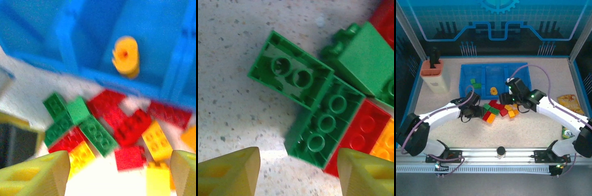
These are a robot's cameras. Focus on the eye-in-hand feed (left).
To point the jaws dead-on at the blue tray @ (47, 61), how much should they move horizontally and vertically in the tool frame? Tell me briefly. I'd say 12.2 centimeters to the left and 1.0 centimeters up.
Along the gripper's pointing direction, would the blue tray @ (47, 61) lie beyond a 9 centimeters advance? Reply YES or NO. YES
